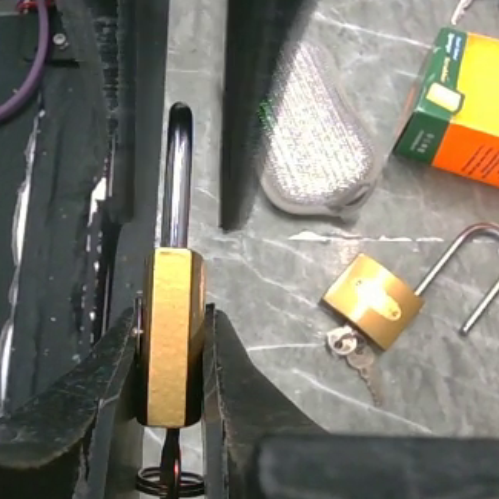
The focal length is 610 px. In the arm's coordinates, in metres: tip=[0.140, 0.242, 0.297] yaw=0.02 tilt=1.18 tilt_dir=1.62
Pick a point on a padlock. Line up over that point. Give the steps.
Padlock: pixel (375, 300)
Going straight down, the gripper lands at: (175, 325)
Gap right in the image ≈ 0.104 m
Gap up in the image ≈ 0.065 m
Image right, in the arm's axes = (cos(yaw), sin(yaw)) = (cos(0.02), sin(0.02)) = (1.000, 0.020)
Image up, in the arm's axes = (-sin(yaw), cos(yaw)) = (-0.020, 1.000)
Move = gap right * image right + gap up * image up = 0.104 * (1.000, 0.020) + 0.065 * (-0.020, 1.000) = (0.103, 0.067) m
New position = tip + move = (0.140, 0.242) + (0.103, 0.067) = (0.243, 0.309) m
Length of the move = sqrt(0.103^2 + 0.067^2) = 0.123 m
Lined up to begin with (within 0.02 m)? 0.123 >= 0.02, so no
